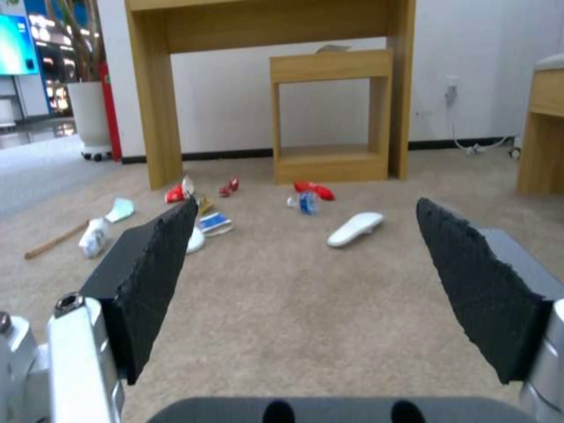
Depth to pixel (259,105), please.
1992mm.

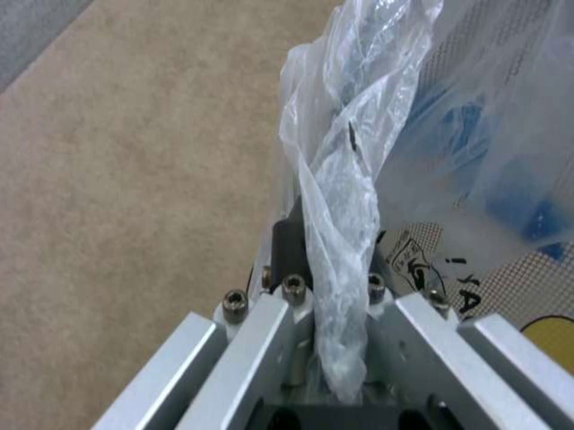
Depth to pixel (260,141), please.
559mm.

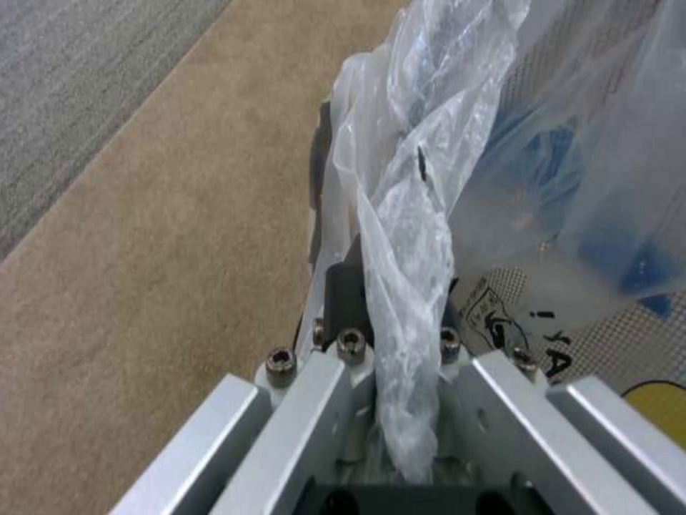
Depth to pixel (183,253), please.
451mm.

